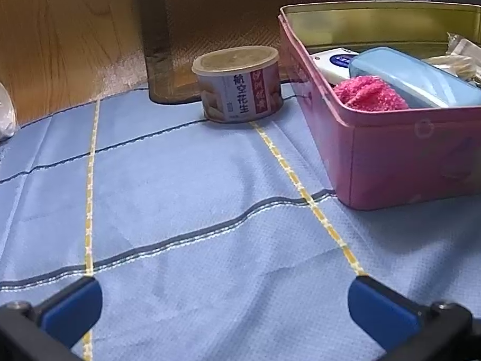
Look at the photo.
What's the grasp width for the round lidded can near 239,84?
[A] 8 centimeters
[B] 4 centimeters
A
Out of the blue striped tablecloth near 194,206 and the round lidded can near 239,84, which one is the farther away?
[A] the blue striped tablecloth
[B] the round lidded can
B
